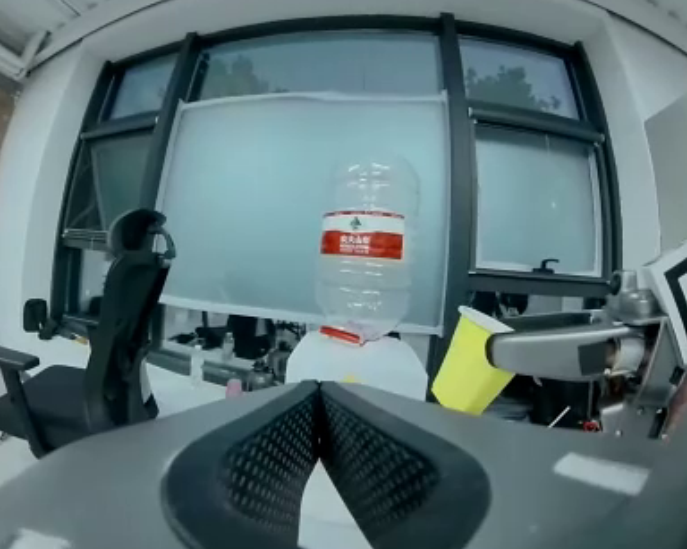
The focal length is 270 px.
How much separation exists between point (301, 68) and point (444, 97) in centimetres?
80.0

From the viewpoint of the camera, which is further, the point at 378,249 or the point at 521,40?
the point at 521,40

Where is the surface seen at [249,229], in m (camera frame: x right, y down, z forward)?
(-0.463, -0.221, 1.269)

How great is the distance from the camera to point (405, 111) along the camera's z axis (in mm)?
1219

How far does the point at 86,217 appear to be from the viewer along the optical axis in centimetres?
135.6

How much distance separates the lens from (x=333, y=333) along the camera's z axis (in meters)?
0.601

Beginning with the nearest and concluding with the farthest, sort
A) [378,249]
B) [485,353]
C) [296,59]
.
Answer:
[485,353] < [378,249] < [296,59]

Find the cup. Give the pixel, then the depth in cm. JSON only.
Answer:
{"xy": [469, 362], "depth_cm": 20.4}

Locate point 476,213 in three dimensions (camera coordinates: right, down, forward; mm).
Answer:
(601, -266, 1146)

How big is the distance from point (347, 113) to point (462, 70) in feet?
2.139

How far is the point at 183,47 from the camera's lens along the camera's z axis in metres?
1.215

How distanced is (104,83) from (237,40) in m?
1.157

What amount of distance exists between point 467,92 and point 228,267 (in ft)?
5.081

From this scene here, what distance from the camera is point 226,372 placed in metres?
1.281

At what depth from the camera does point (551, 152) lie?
114.9 centimetres

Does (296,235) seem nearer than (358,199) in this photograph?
No

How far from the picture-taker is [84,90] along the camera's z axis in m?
1.192

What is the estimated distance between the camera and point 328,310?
613 mm
